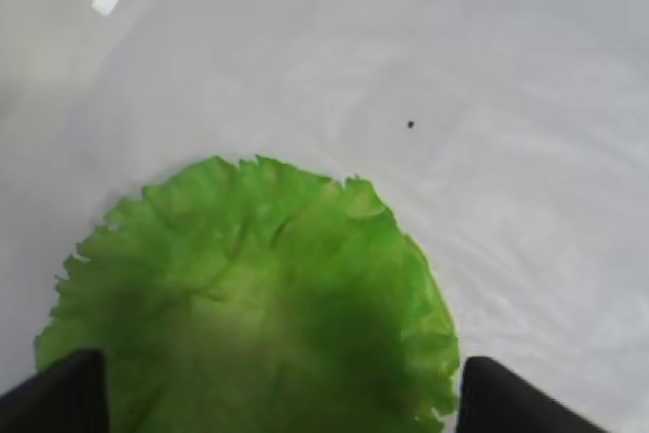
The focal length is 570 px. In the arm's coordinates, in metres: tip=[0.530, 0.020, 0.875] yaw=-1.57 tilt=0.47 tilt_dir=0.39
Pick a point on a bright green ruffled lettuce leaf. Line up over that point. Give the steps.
Bright green ruffled lettuce leaf: at (252, 365)
Where the gripper would land: (315, 361)
Gap right in the picture ≈ -0.018 m
Gap up in the picture ≈ -0.002 m
Picture right, in the arm's axes = (cos(yaw), sin(yaw)) = (cos(-1.57), sin(-1.57)) = (0.001, -1.000)
Picture up, in the arm's axes = (-sin(yaw), cos(yaw)) = (1.000, 0.001)
Move = gap right * picture right + gap up * picture up = -0.018 * (0.001, -1.000) + (-0.002) * (1.000, 0.001) = (-0.002, 0.018) m
New position = tip + move = (0.530, 0.020) + (-0.002, 0.018) = (0.528, 0.038) m
Distance to move = sqrt((-0.002)^2 + 0.018^2) = 0.018 m
Lined up to begin with (within 0.02 m)? 0.018 < 0.02, so yes
